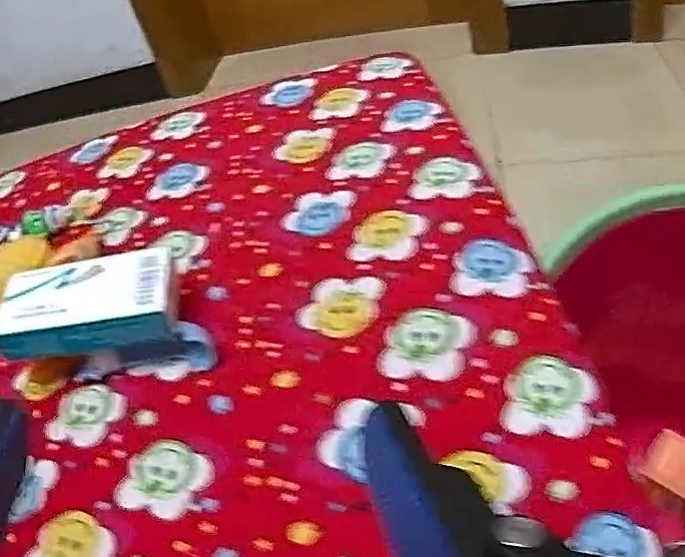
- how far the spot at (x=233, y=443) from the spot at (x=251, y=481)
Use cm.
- The distance is about 2.0 cm.
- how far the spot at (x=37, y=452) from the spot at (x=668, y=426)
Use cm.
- The distance is about 44.5 cm.
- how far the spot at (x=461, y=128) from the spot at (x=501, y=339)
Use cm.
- The distance is about 16.6 cm.
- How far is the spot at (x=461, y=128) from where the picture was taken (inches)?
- It's 14.8 in away.
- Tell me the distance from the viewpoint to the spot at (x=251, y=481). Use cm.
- Maybe 23.7 cm.
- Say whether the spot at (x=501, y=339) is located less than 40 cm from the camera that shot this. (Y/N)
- Y.
